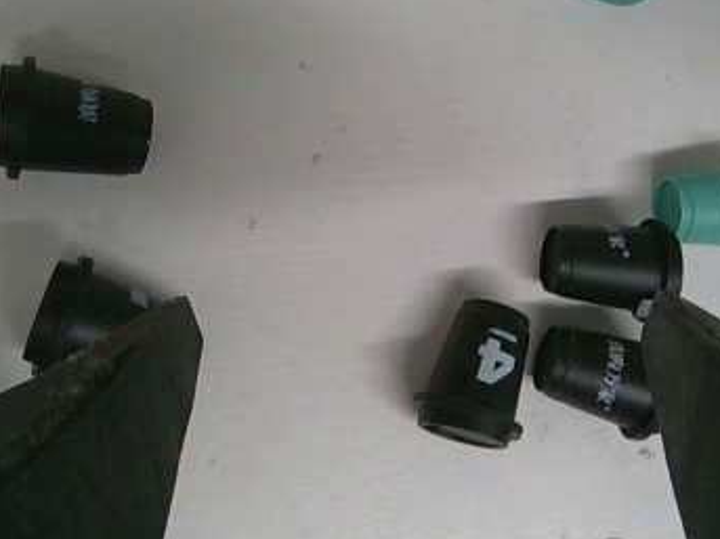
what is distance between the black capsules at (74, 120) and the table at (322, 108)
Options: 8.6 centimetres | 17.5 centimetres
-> 8.6 centimetres
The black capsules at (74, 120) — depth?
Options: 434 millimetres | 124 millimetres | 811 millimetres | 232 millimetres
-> 232 millimetres
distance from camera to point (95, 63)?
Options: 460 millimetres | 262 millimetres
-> 262 millimetres
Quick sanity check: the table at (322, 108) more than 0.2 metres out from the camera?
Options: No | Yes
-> Yes
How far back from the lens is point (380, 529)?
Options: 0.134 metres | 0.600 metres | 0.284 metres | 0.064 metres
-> 0.284 metres
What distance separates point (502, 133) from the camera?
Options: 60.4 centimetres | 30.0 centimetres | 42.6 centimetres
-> 30.0 centimetres
